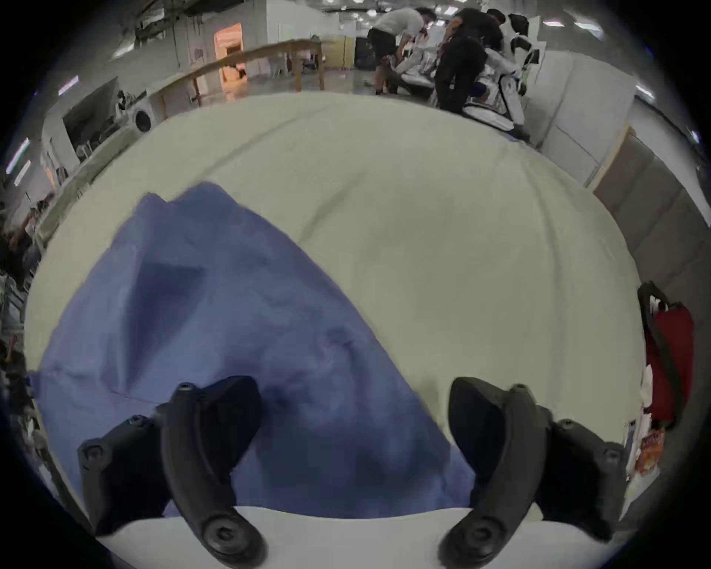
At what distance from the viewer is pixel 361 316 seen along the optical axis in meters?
0.122

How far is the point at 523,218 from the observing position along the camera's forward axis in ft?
0.631

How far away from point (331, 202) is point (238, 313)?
11.7 cm

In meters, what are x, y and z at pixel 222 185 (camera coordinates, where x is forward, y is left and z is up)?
(0.186, 0.148, 0.111)

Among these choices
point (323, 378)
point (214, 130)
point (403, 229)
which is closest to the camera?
point (323, 378)

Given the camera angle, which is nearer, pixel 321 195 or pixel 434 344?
pixel 434 344

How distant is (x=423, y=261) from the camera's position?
0.478 ft

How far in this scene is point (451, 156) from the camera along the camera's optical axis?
0.250 meters

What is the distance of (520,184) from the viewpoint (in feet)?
0.787

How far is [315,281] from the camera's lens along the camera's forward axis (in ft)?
0.433

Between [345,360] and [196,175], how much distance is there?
291 mm

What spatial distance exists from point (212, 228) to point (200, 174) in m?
0.138

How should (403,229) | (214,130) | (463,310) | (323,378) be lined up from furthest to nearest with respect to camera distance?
(214,130) > (403,229) > (463,310) > (323,378)

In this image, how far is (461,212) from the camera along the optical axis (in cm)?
18.0

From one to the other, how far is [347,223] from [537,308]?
0.175 m

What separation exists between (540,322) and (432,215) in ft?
0.431

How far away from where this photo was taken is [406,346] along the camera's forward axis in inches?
4.51

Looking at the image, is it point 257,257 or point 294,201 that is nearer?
point 257,257

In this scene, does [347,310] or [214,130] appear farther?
[214,130]

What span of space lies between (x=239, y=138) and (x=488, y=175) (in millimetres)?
393

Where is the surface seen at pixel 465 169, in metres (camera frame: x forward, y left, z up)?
(0.233, -0.150, 0.157)

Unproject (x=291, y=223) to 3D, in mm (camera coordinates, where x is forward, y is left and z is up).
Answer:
(157, 51, 49)

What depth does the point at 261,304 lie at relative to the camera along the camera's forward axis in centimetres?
12.0
